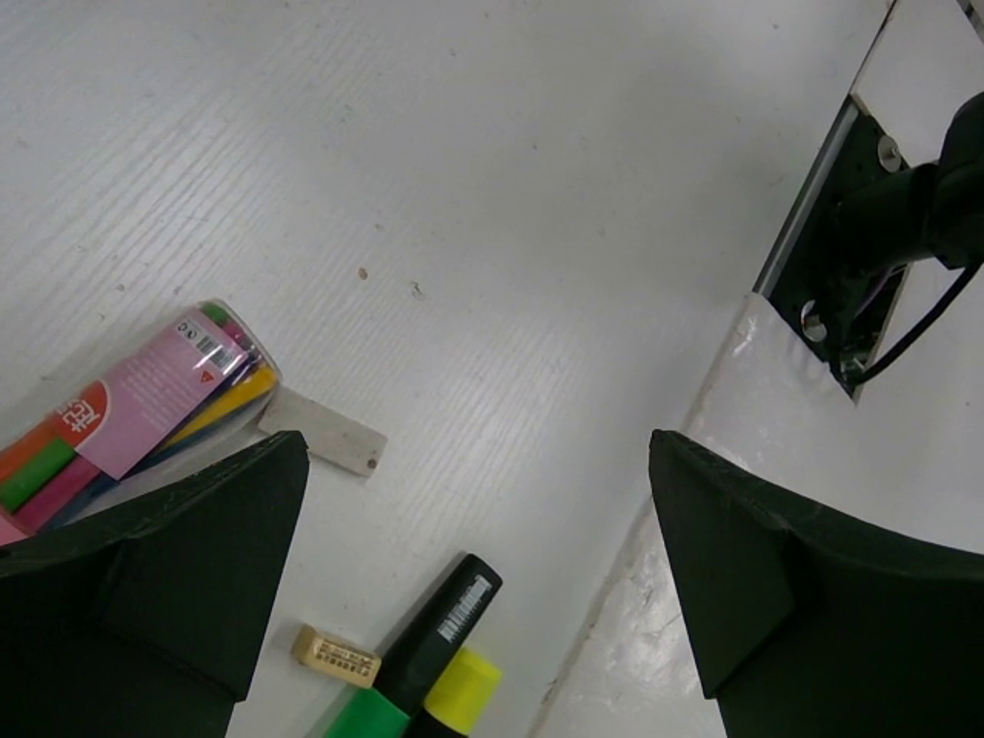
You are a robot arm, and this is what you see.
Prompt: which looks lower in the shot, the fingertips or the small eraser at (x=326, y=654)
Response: The small eraser at (x=326, y=654).

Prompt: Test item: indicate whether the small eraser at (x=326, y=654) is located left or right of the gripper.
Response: Left.

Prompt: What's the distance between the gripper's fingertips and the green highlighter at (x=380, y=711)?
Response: 17.4 centimeters.

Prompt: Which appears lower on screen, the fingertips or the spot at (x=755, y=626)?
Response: The spot at (x=755, y=626).

